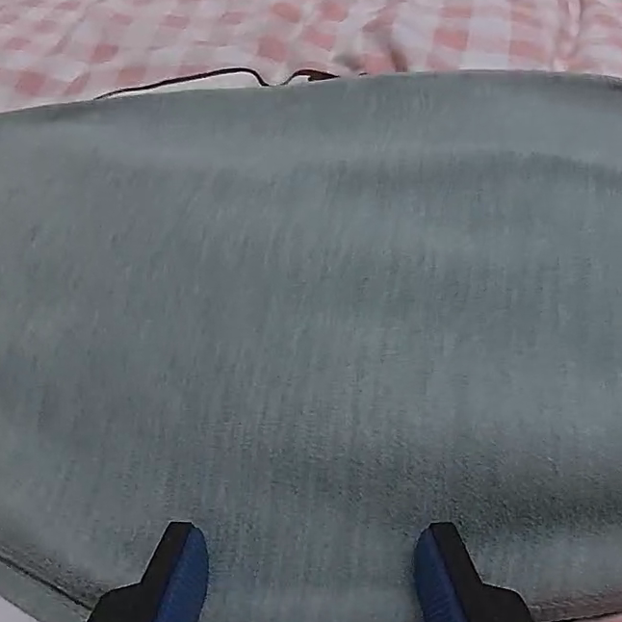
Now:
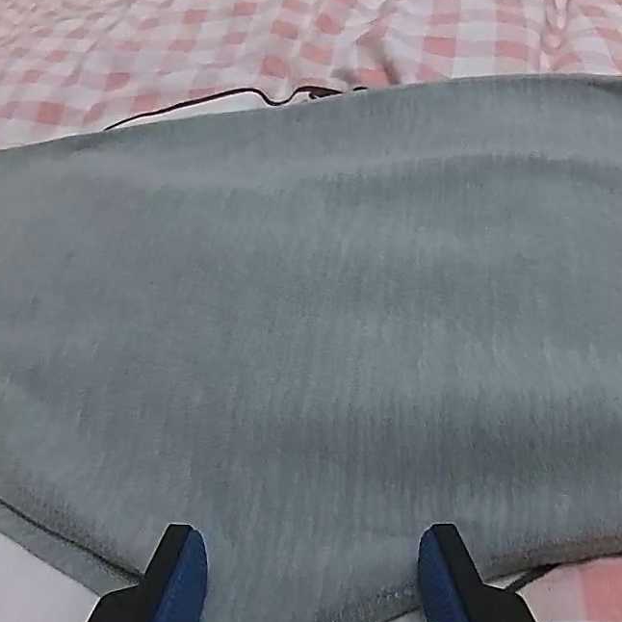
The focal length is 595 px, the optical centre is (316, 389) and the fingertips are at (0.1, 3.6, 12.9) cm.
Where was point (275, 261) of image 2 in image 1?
[268, 252]
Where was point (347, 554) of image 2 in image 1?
[342, 600]
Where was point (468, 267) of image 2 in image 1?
[482, 270]
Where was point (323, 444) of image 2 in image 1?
[318, 468]
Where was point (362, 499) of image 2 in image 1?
[361, 539]
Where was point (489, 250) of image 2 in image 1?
[505, 254]
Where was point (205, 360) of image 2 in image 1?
[186, 360]
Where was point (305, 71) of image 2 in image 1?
[305, 55]
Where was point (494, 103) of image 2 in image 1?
[510, 98]
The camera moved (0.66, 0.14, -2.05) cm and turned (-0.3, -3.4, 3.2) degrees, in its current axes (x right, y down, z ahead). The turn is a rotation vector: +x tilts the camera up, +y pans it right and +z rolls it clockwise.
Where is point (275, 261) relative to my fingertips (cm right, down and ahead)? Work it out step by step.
In image 1: (268, 252)
Lens distortion: small
Without the rotation = (268, 252) rotated by (0.3, 3.4, -3.2) degrees = (296, 251)
Disparity in x = 296 - 275 = 21 px
Pixels from centre = 296 - 316 = -20 px
Depth = (focal length * move right - pixels from centre * move ahead) / disparity = (595 * 0.66 - (-20) * (-2.05)) / 21 = (392.7 - 41) / 21 = 351.7 / 21 = 16.7 cm
Right of the camera = (x - centre x) * depth / focal length = (275 - 316) * 16.7 / 595 = -1.2 cm
Down from the camera = (y - centre y) * depth / focal length = (261 - 389) * 16.7 / 595 = -3.6 cm
Offset = (right, down, depth) - fingertips = (-1.2, -3.6, 16.7) - (0.1, 3.6, 12.9) = (-1.3, -7.2, 3.8) cm
Is that point where the fingertips would close? no
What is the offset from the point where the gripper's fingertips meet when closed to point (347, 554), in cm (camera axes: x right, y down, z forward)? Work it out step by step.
In image 1: (342, 600)
Lens distortion: small
Without the rotation = (342, 600) rotated by (0.3, 3.4, -3.2) degrees = (389, 595)
Disparity in x = 389 - 347 = 42 px
Pixels from centre = 389 - 316 = 73 px
Depth = (focal length * move right - pixels from centre * move ahead) / disparity = (595 * 0.66 - 73 * (-2.05)) / 42 = (392.7 - (-149.65)) / 42 = 542.35 / 42 = 12.9 cm
Right of the camera = (x - centre x) * depth / focal length = (347 - 316) * 12.9 / 595 = 0.7 cm
Down from the camera = (y - centre y) * depth / focal length = (554 - 389) * 12.9 / 595 = 3.6 cm
Offset = (right, down, depth) - fingertips = (0.7, 3.6, 12.9) - (0.1, 3.6, 12.9) = (0.6, 0.0, 0.0) cm
Is that point where the fingertips would close? yes
